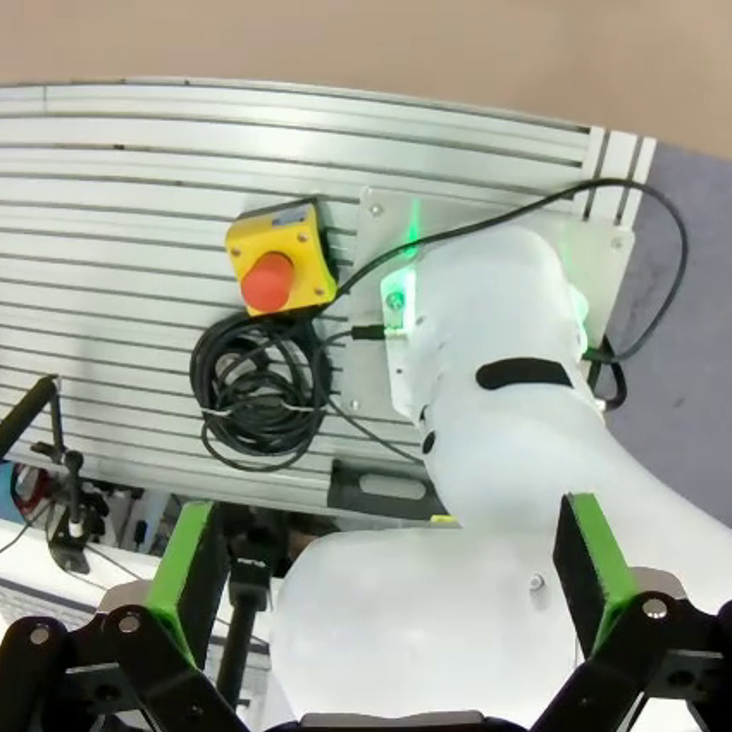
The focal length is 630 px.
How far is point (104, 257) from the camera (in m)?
0.56
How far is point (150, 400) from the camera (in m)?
0.65
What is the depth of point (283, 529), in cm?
73.6
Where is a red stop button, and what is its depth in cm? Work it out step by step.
Position in the image: (266, 286)
Opposite edges: (251, 308), (288, 260)
Span in pixels = sqrt((288 - 251)^2 + (308 - 260)^2) = 61 px
Real span ≈ 4.7 cm
Depth = focal length * real span / span in pixels = 630 * 4.7 / 61 = 48.5 cm
